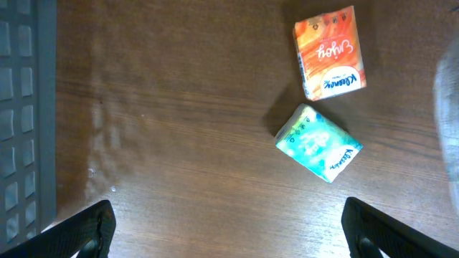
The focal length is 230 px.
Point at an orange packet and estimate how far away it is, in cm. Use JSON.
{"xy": [325, 36], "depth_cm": 21.0}
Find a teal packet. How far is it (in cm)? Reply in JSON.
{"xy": [311, 140], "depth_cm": 23.5}
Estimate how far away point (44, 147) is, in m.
0.260
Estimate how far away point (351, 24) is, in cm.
20.7
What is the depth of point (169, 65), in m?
0.256
